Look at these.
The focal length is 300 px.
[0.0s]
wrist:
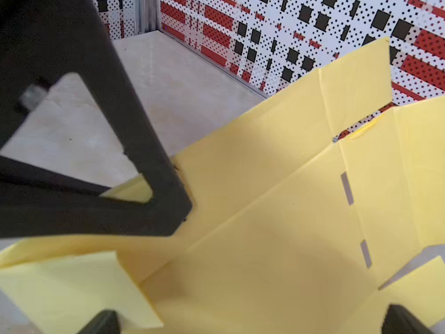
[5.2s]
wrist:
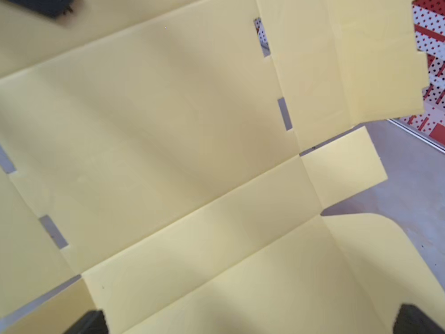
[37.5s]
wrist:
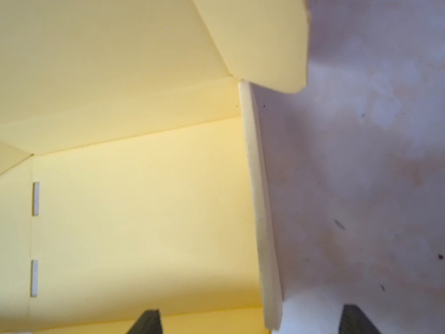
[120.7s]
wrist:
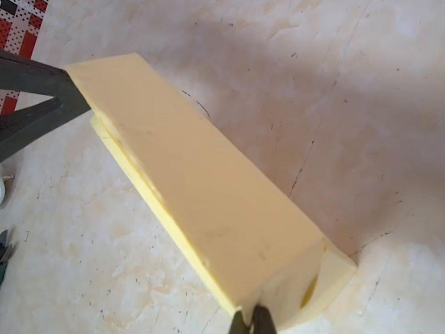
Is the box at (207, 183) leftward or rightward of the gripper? left
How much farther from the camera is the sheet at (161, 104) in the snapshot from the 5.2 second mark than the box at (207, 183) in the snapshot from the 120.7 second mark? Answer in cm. 3.9
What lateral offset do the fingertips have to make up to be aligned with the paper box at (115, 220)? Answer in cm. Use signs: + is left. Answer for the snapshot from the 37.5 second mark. +7.7
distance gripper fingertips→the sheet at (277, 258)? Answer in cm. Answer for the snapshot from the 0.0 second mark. 5.5
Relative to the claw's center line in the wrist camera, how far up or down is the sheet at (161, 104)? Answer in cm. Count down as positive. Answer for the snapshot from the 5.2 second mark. -4.0
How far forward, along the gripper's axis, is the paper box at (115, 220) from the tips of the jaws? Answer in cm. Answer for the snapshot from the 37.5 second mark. 8.3
